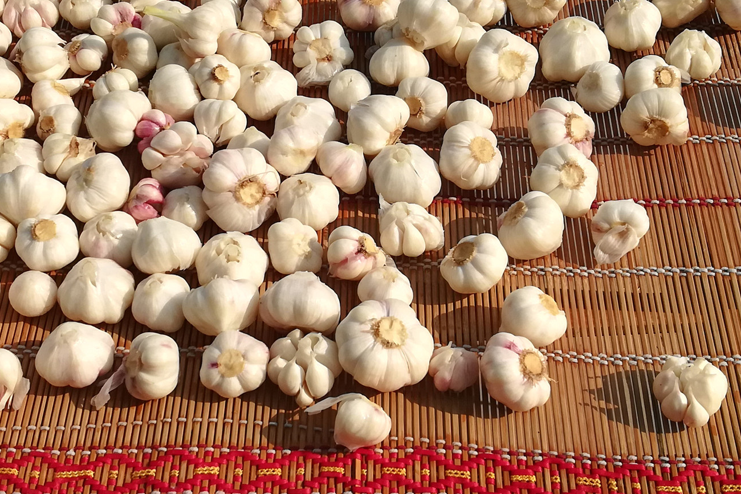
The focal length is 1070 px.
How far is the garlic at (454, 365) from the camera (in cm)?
77.9
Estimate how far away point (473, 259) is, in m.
0.717
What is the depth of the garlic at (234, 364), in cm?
75.6
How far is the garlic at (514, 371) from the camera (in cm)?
74.5
